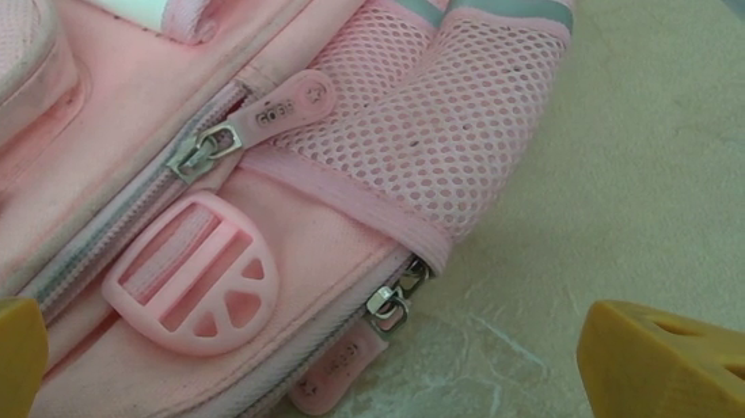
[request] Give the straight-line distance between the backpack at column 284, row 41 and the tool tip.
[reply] I'd put it at 86 mm.
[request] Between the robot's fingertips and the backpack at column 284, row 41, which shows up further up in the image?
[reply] The backpack at column 284, row 41 is further up in the image.
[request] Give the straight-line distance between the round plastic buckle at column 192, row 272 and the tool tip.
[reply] I'd put it at 37 mm.
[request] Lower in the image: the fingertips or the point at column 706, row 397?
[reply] In the image, the point at column 706, row 397 appears lower than the fingertips.
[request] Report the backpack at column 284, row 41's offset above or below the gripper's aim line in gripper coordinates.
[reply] It's 30 mm up.
